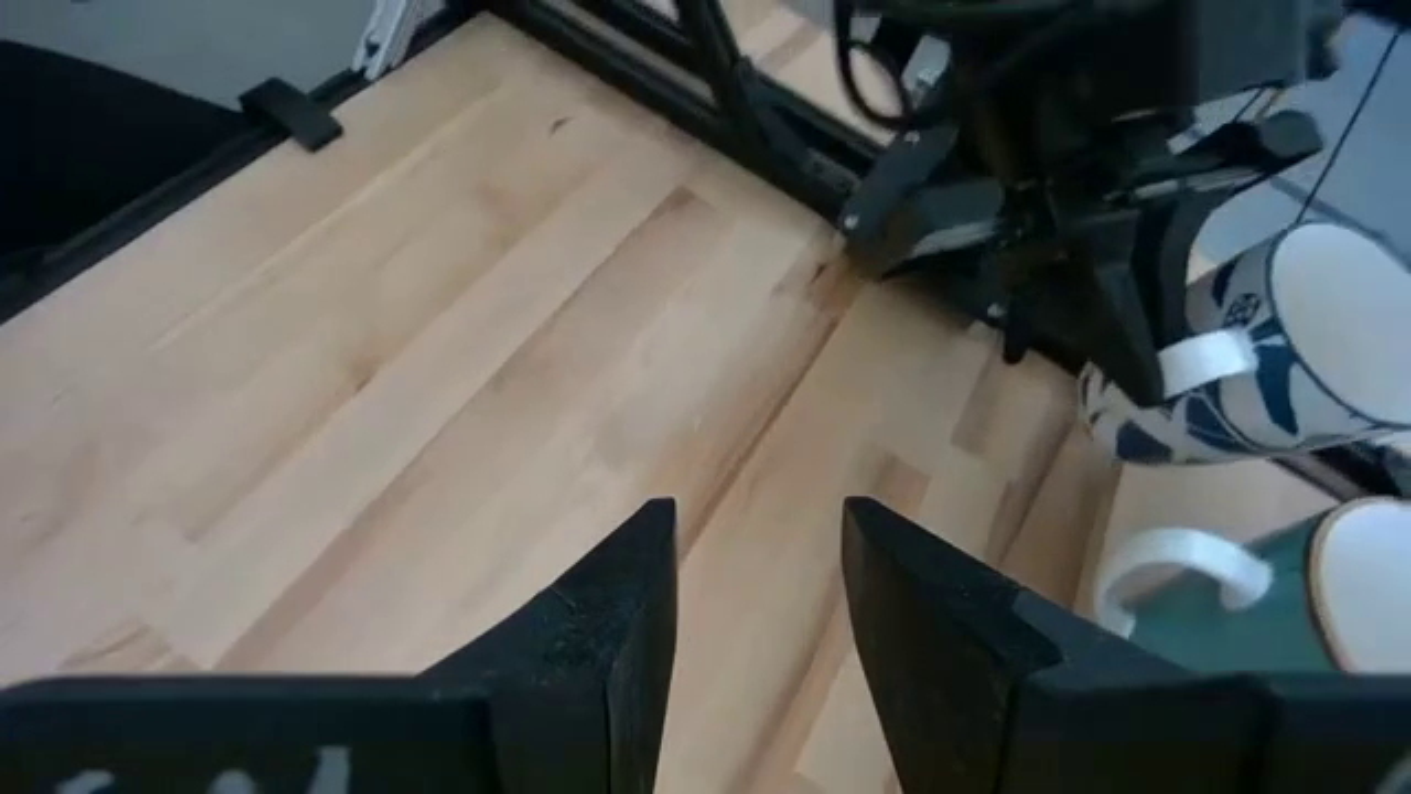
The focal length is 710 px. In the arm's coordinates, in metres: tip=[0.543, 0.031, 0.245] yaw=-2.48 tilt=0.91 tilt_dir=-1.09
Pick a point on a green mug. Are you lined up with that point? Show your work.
Green mug: at (1290, 605)
Spot straight below the gripper: (602, 714)
Offset right in the image ≈ 0.212 m
Offset up in the image ≈ 0.020 m
Image right, in the arm's axes = (cos(yaw), sin(yaw)) = (cos(-2.48), sin(-2.48)) = (-0.789, -0.614)
Image up, in the arm's axes = (-sin(yaw), cos(yaw)) = (0.614, -0.789)
Move = offset right × image right + offset up × image up = 0.212 × (-0.789, -0.614) + 0.020 × (0.614, -0.789) = (-0.155, -0.146) m
Target = tip + move = (0.543, 0.031) + (-0.155, -0.146) = (0.388, -0.115) m
Length of the move = √((-0.155)² + (-0.146)²) = 0.213 m
Lined up (within 0.02 m)? 0.213 ≥ 0.02, so no
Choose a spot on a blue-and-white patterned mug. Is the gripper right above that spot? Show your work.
Blue-and-white patterned mug: at (1286, 373)
Spot straight below the gripper: (602, 714)
Offset right in the image ≈ 0.220 m
Offset up in the image ≈ 0.097 m
Image right, in the arm's axes = (cos(yaw), sin(yaw)) = (cos(-2.48), sin(-2.48)) = (-0.789, -0.614)
Image up, in the arm's axes = (-sin(yaw), cos(yaw)) = (0.614, -0.789)
Move = offset right × image right + offset up × image up = 0.220 × (-0.789, -0.614) + 0.097 × (0.614, -0.789) = (-0.114, -0.212) m
Target = tip + move = (0.543, 0.031) + (-0.114, -0.212) = (0.429, -0.181) m
Length of the move = √((-0.114)² + (-0.212)²) = 0.241 m
Lined up (within 0.02 m)? 0.241 ≥ 0.02, so no
